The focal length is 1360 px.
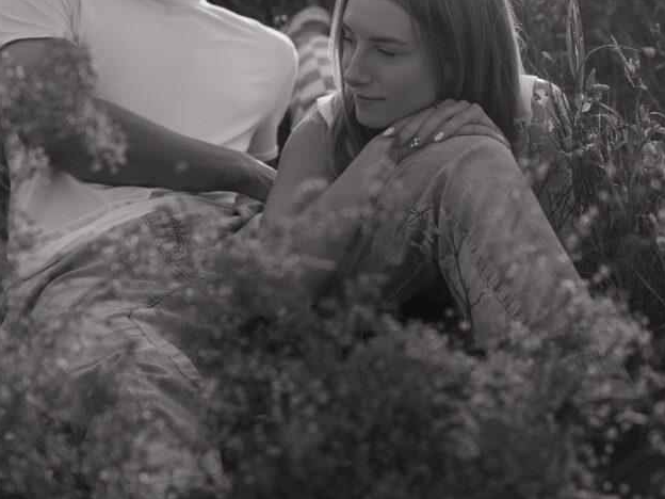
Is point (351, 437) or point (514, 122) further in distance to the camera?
point (514, 122)

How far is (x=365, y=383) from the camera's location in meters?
2.06

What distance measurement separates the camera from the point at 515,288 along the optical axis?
251 centimetres

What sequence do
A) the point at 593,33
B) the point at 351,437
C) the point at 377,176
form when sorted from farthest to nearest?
the point at 593,33
the point at 377,176
the point at 351,437

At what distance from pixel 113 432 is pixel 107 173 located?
52.2 inches

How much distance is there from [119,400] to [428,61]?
3.79 ft

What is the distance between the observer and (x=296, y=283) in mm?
2172

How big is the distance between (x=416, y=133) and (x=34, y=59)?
3.53 feet

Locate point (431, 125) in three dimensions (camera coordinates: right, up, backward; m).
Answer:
(0.22, 0.27, -3.01)

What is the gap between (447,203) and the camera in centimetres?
276

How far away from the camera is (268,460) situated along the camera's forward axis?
2022 millimetres

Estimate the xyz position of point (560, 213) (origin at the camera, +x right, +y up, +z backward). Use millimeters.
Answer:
(535, 84, -3187)

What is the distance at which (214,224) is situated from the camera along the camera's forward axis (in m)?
2.93

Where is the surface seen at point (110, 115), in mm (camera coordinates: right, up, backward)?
(-553, 333, -3407)

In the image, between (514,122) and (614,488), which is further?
(514,122)

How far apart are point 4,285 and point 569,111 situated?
159cm

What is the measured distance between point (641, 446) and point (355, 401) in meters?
0.59

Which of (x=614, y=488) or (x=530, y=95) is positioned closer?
(x=614, y=488)

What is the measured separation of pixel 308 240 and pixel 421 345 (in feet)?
2.98

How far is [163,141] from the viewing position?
3.42 m

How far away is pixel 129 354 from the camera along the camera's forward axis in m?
2.72

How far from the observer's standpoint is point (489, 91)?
3265 millimetres

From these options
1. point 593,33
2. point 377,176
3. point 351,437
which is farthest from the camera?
point 593,33
